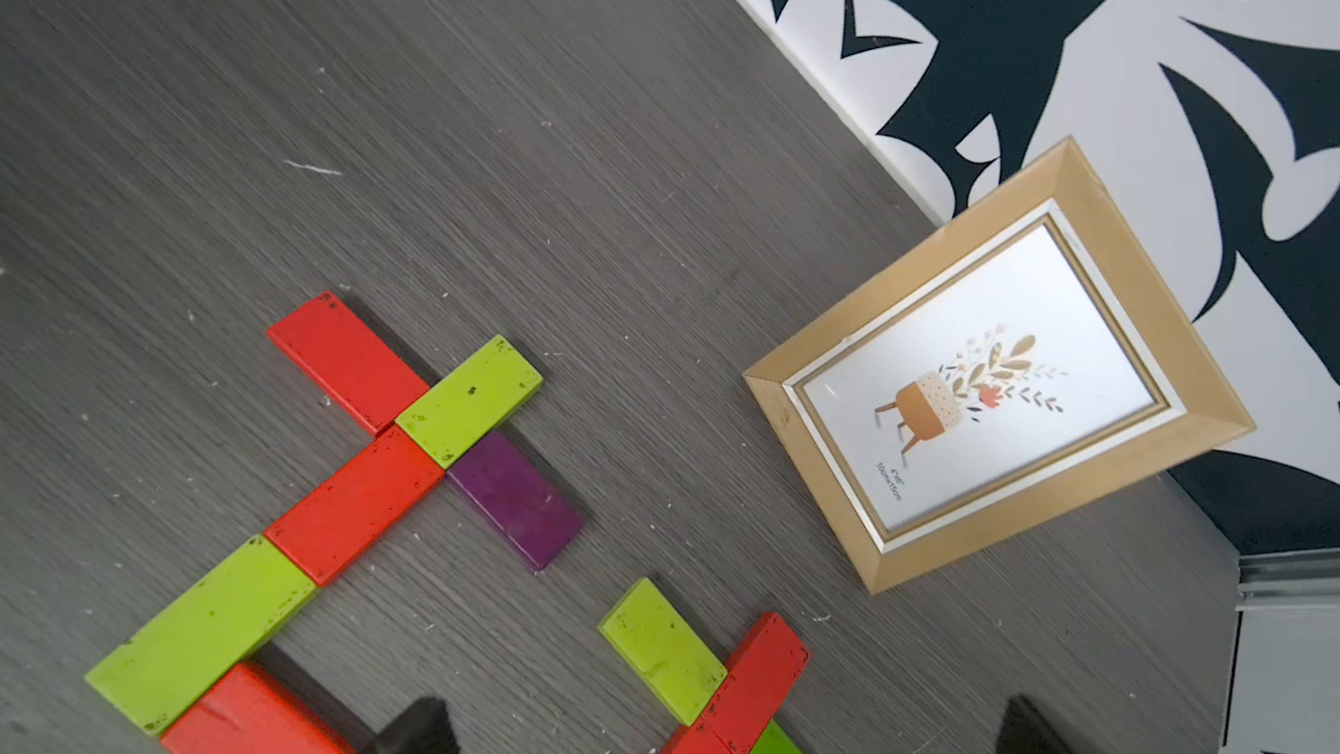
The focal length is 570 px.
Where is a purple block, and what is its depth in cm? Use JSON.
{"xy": [527, 509], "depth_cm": 25.8}
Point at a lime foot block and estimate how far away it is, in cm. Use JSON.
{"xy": [228, 614], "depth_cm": 20.7}
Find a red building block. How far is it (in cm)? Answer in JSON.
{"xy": [336, 523], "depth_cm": 22.7}
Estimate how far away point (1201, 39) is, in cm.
34.8
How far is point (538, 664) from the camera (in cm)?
25.4
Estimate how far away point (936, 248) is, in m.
0.276
